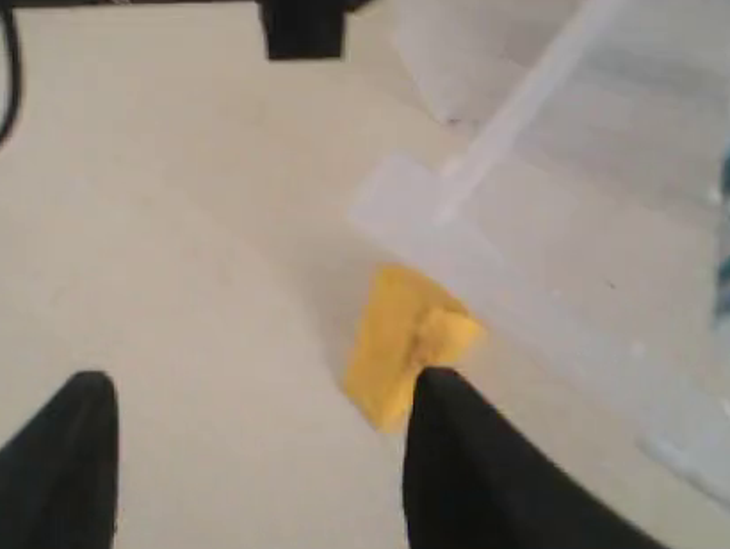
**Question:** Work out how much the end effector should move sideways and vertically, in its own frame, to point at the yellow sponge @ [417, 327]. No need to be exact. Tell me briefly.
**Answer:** Shift 0.07 meters to the right and 0.11 meters down.

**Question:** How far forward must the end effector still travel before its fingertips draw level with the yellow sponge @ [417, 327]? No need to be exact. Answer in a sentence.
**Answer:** Along where the gripper points, the separation between its tips and the yellow sponge @ [417, 327] is 0.23 meters.

